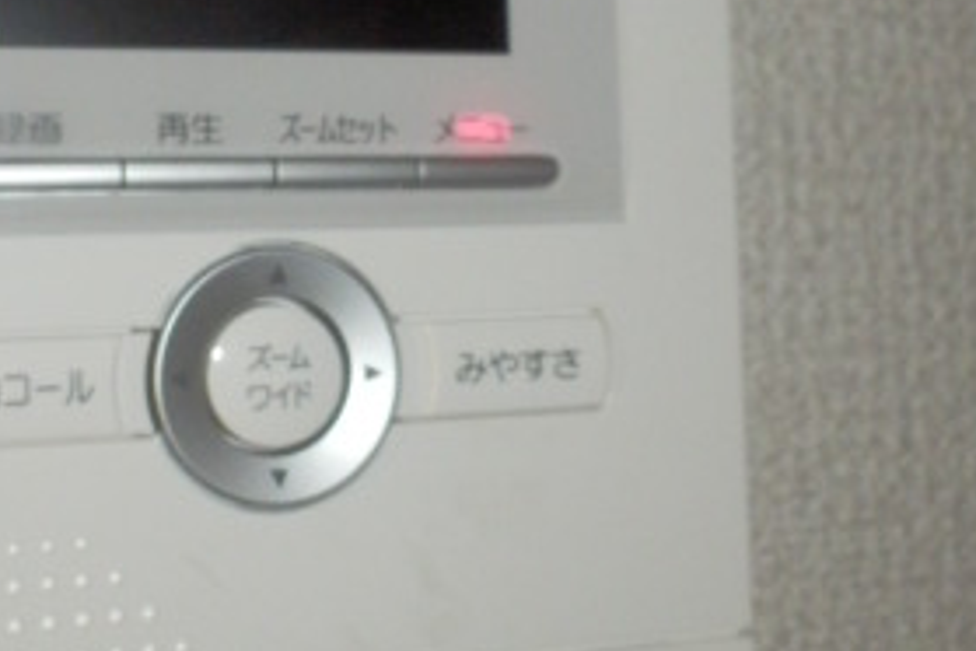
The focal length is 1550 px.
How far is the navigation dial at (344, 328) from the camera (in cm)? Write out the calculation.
Edge pixels: (273, 244), (273, 513)
Physical size ≈ 3.4 cm
Size in the image = 513 - 244 = 269 px
Depth = focal length × physical size / size in the image = 1550 × 3.4 / 269 = 19.6 cm
